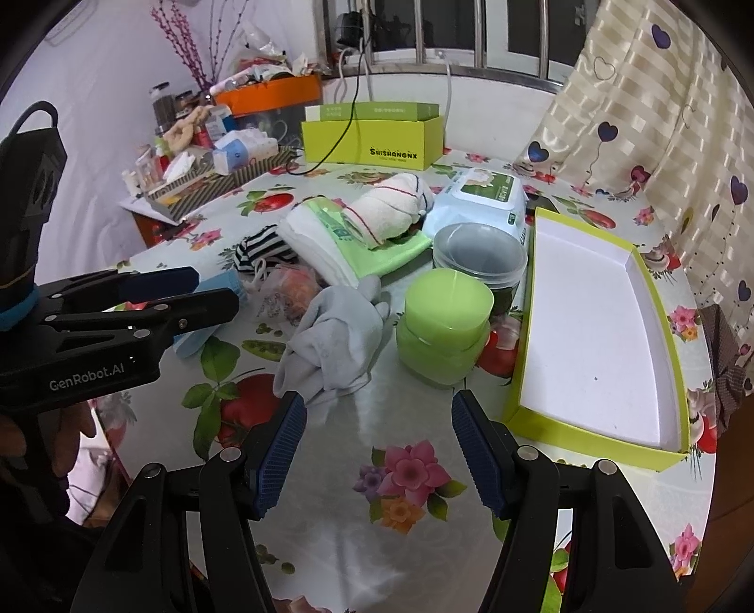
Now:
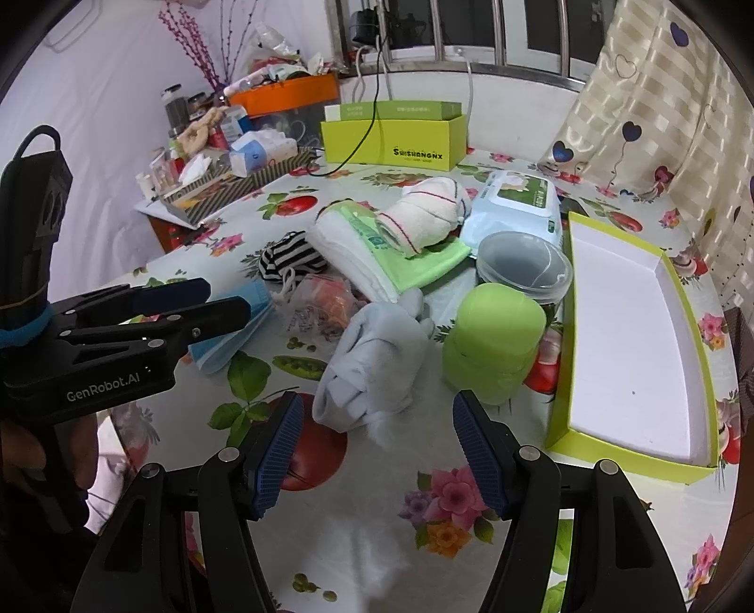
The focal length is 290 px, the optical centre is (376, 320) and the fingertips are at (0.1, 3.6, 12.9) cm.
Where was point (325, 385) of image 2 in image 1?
[283, 361]
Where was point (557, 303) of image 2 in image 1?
[511, 288]
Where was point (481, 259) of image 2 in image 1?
[437, 248]
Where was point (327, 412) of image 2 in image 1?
[284, 387]
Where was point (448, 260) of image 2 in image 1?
[409, 251]
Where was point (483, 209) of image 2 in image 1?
[446, 203]
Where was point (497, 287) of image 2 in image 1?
[449, 272]
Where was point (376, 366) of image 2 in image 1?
[330, 342]
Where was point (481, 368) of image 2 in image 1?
[432, 349]
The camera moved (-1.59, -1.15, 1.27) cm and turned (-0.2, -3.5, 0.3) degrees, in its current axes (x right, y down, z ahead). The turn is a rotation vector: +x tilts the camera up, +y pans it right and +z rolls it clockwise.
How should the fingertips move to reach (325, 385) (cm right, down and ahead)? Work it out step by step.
In image 1: (283, 361)
Lens distortion: small
Corrected for the turn = (283, 361) rotated by (0.2, 3.5, -0.3) degrees = (302, 360)
Parallax in y = 360 - 385 = -25 px
Pixels from centre = 360 - 320 = 40 px
Depth = (focal length * move down - pixels from centre * move ahead) / parallax = (290 * (-1.15) - 40 * 1.27) / (-25) = (-333.5 - 50.8) / (-25) = -384.3 / (-25) = 15.4 cm
Right of the camera ~ -2.8 cm
Down from the camera ~ 3.6 cm
Offset = (right, down, depth) - fingertips = (-2.8, 3.6, 15.4) - (0.1, 3.6, 12.9) = (-2.9, 0.0, 2.5) cm
Is that point where the fingertips would close? no
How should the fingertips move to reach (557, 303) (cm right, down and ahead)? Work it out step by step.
In image 1: (511, 288)
Lens distortion: too large to triangulate
Estimated depth ~ 16.4 cm
Right of the camera ~ 11.9 cm
Down from the camera ~ -1.1 cm
Offset = (right, down, depth) - fingertips = (11.9, -1.1, 16.4) - (0.1, 3.6, 12.9) = (11.8, -4.7, 3.5) cm
Is that point where the fingertips would close? no
